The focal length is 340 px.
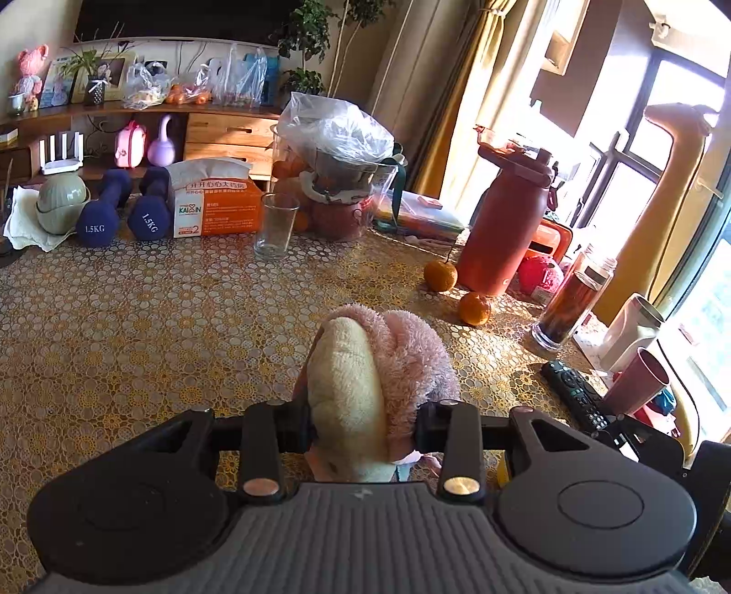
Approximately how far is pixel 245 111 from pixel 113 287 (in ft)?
4.529

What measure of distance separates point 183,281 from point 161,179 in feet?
0.623

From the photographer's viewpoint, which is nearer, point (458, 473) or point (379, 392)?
point (458, 473)

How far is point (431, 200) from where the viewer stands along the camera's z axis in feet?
2.308

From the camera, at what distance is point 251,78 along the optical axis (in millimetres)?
1328

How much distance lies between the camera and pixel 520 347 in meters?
0.466

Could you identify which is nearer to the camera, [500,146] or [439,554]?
[439,554]

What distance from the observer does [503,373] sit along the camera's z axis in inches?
16.01

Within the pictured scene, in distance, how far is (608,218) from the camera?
225.3 cm

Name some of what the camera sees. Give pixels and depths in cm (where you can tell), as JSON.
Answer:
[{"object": "lace-patterned table", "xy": [136, 320]}, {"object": "red bottle", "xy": [507, 219], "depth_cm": 48.1}, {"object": "dark-filled jar", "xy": [570, 306], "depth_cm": 44.5}, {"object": "tissue pack", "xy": [214, 201], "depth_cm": 41.5}, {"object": "remote", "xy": [575, 392], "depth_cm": 39.0}, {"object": "pink cup", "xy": [635, 381], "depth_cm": 35.5}]

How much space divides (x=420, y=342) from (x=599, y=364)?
0.553 m

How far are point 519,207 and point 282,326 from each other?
382 millimetres

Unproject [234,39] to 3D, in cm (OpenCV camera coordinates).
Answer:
(-61.8, -128.4, 119.5)

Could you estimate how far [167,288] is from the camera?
0.346 m

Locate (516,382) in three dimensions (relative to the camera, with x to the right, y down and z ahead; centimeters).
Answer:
(19.8, 9.9, 39.9)

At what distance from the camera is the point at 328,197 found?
495 millimetres

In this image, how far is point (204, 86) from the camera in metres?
1.261

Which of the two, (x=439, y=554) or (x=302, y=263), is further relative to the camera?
(x=302, y=263)
